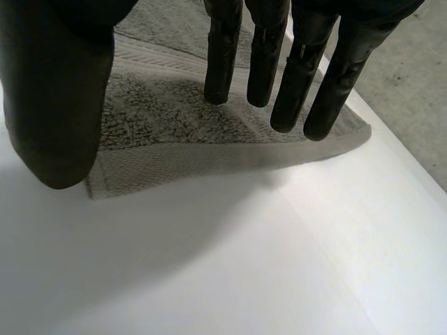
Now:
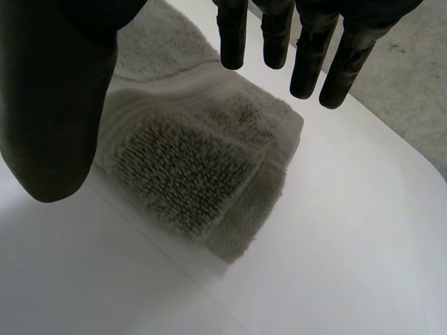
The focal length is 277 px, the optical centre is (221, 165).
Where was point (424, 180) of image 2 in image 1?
out of view
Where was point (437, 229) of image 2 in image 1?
out of view
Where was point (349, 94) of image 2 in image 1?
[431, 177]
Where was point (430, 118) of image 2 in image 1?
out of view
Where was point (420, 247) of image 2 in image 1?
out of view
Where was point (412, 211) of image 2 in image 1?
out of view
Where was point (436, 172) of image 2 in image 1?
out of view
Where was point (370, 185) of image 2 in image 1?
out of view
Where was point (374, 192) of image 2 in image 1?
out of view
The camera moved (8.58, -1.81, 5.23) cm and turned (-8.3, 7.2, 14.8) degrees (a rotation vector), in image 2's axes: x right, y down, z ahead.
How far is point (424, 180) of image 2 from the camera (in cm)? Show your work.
Same point in image 1: out of view, so can't triangulate
Depth by eye ≈ 43.8 cm
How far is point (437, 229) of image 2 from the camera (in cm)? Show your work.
Same point in image 1: out of view, so can't triangulate
Depth by eye ≈ 33.1 cm
